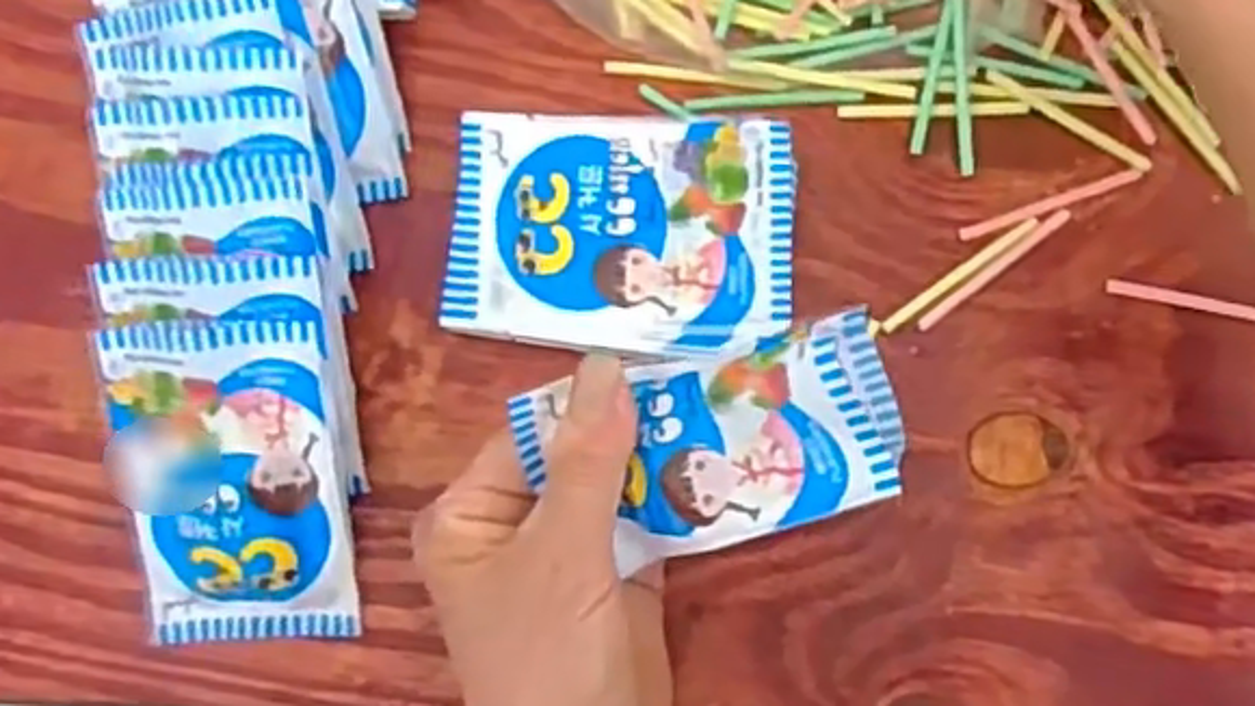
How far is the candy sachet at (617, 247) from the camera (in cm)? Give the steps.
Endpoints: (448, 236), (793, 236)
Real size ≈ 11.1 cm
Size in the image = 793 - 448 = 345 px
Focal length ≈ 1250 px
Distance = focal length * real size / size in the image = 1250 * 11.1 / 345 = 40.2 cm
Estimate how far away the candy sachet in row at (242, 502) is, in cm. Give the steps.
Endpoints: (226, 322), (226, 641)
Real size ≈ 9.7 cm
Size in the image = 641 - 322 = 319 px
Distance = focal length * real size / size in the image = 1250 * 9.7 / 319 = 38.0 cm
